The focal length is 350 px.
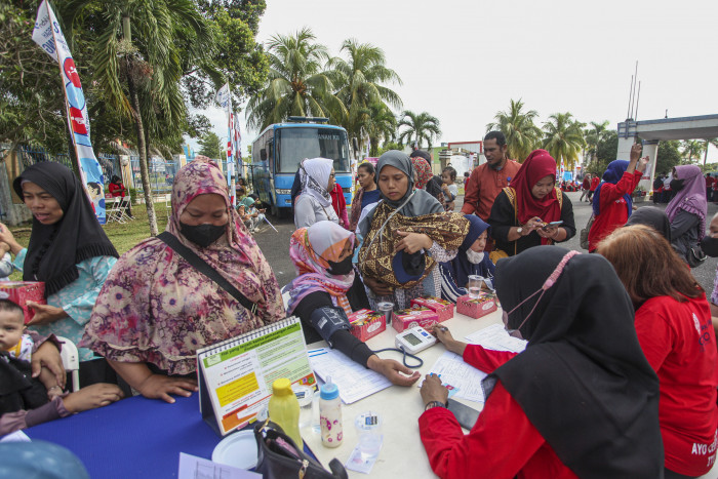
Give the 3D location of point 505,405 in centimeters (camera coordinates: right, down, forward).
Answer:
(42, 48, 100)

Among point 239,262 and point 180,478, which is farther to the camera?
point 239,262

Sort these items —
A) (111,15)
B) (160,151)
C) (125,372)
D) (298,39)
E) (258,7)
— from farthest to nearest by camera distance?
(160,151) → (298,39) → (258,7) → (111,15) → (125,372)

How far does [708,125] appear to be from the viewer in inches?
580

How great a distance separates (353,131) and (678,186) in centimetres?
1878

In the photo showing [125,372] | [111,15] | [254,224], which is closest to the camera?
[125,372]

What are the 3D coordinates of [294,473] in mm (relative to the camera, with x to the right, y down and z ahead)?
(-167, 610, 905)

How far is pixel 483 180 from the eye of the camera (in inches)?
160

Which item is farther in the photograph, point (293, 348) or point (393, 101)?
point (393, 101)

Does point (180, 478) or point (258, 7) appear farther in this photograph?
point (258, 7)

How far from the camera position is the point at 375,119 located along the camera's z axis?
23.3 m

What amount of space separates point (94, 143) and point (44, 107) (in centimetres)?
300

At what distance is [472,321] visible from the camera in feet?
7.62

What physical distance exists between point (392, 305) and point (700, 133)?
22679 mm

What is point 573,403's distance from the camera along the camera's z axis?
94 cm

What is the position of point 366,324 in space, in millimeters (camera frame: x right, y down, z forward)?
(44, 488, 1990)

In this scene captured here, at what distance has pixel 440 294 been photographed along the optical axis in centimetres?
264

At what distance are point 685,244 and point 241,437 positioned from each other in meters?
4.88

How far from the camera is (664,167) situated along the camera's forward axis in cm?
2955

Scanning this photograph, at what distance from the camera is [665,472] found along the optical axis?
53.2 inches

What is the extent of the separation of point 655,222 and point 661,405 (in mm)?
1550

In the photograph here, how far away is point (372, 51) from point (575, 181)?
27060mm

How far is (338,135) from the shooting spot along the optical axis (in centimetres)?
1041
